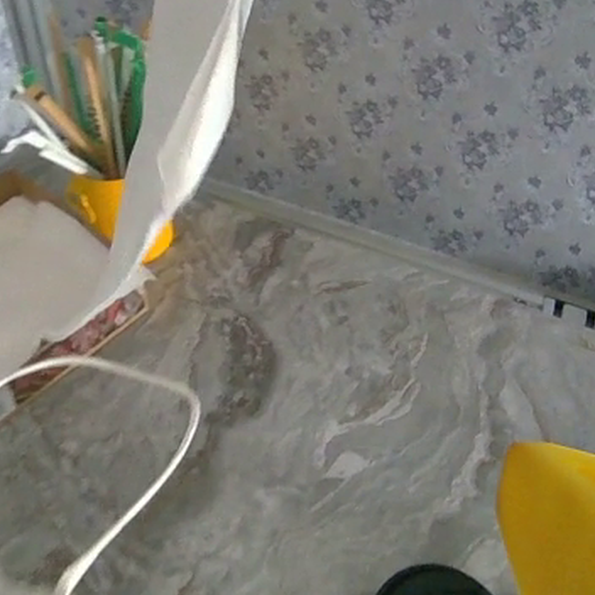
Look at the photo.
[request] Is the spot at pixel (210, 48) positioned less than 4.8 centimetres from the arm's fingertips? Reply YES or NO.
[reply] NO
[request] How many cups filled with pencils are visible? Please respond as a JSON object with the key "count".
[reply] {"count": 1}
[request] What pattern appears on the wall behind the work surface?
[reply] The wall bears a floral pattern of small, dark flower clusters on a grey background.
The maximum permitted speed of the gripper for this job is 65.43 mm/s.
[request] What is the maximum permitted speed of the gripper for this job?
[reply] 65.43 mm/s
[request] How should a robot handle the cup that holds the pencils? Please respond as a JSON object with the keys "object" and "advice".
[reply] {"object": "cup holding pencils", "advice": "Grip the body of the cup gently and keep it upright so that the contents do not spill."}
